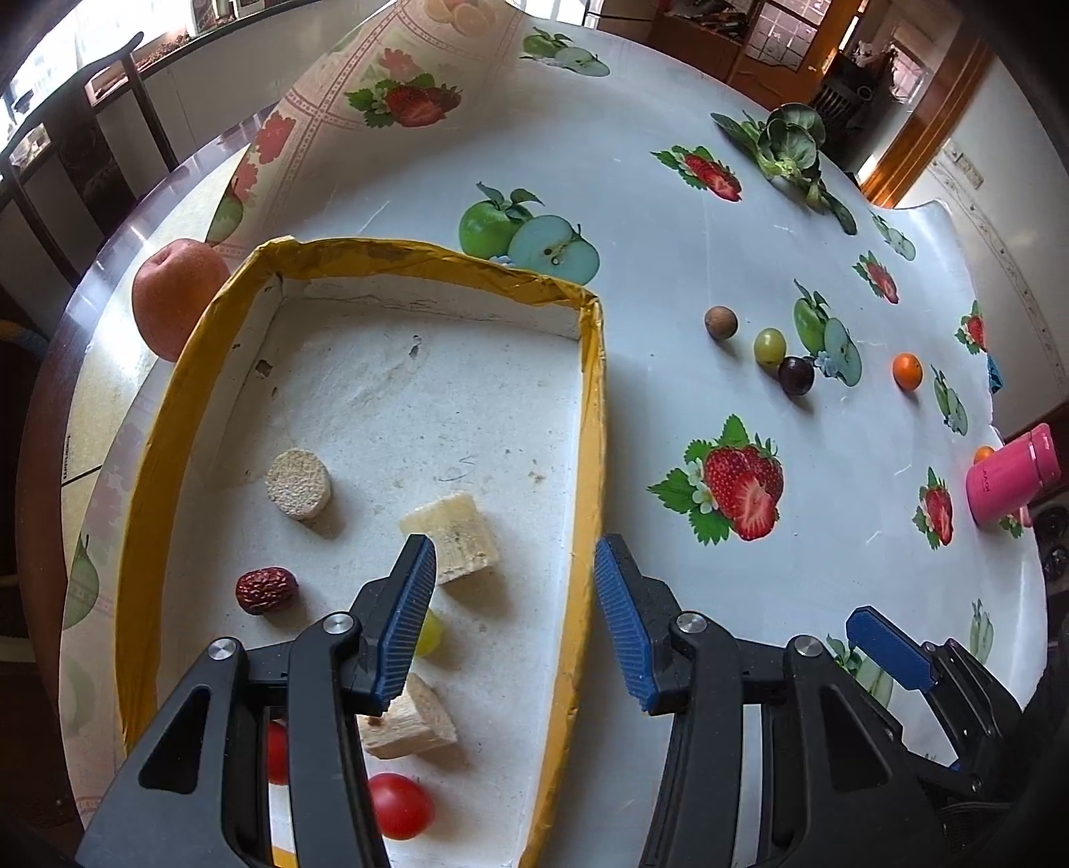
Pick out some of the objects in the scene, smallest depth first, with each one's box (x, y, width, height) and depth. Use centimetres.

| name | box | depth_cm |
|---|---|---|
| beige food chunk | [357, 672, 100, 87] | 11.4 |
| brown round nut | [235, 566, 63, 50] | 14.0 |
| green grape | [415, 609, 29, 47] | 14.7 |
| beige food chunk | [400, 493, 100, 91] | 14.7 |
| beige food chunk | [266, 449, 65, 72] | 16.1 |
| dark purple grape | [777, 356, 37, 40] | 21.9 |
| brown round nut | [704, 306, 34, 35] | 22.4 |
| green grape | [754, 328, 32, 40] | 22.5 |
| green leafy vegetable | [711, 103, 146, 132] | 28.7 |

